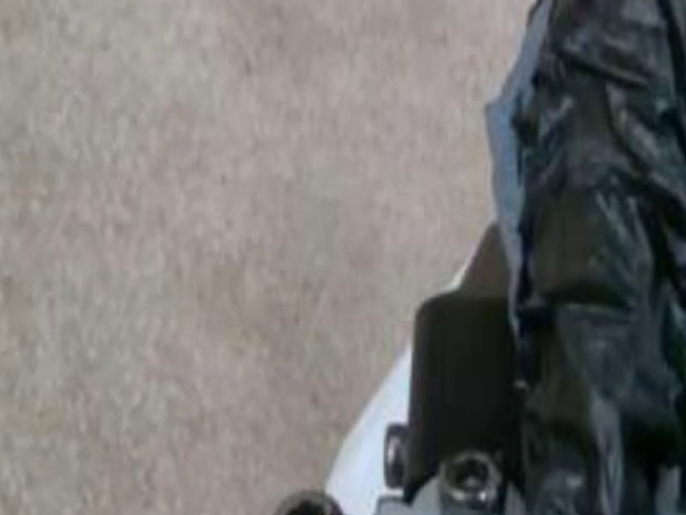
[request] At what distance from the camera does pixel (44, 328) appear, in centimetres? Digits only.
[reply] 44.1
[request] At what distance from the camera does pixel (448, 173) appear, in centimetres? Digits only.
[reply] 56.4
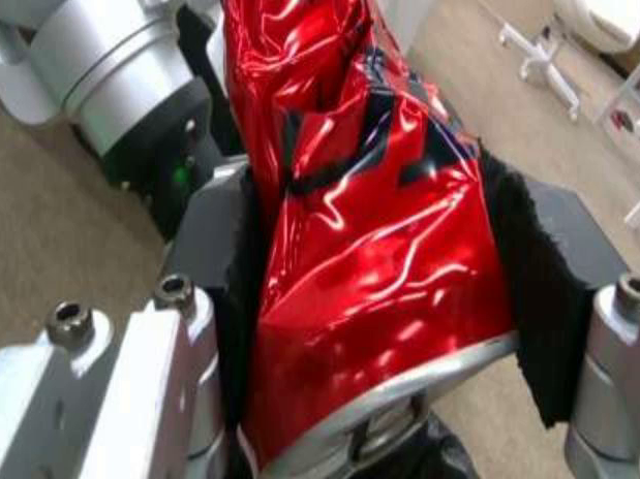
[request] At what distance from the camera does pixel (617, 229) appear, in centimetres? Digits only.
[reply] 217.3
[request] At what distance from the camera does pixel (527, 140) appear, in centimetres? Digits only.
[reply] 229.4
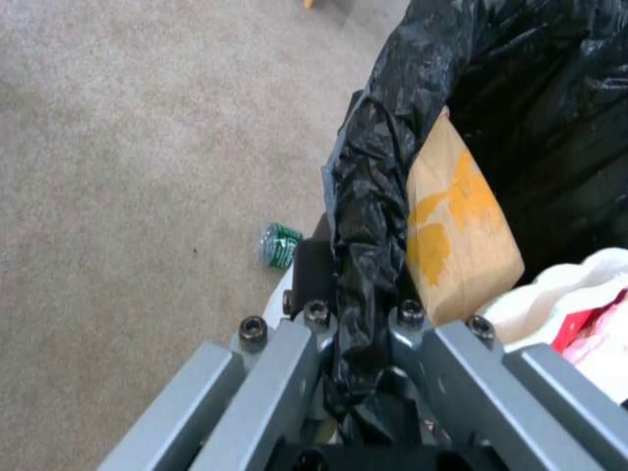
[request] At what distance from the camera does pixel (277, 387) appear, in centimetres? Digits only.
[reply] 7.3
[request] At what distance from the camera does pixel (125, 401) appear, in centimetres? Digits only.
[reply] 40.6
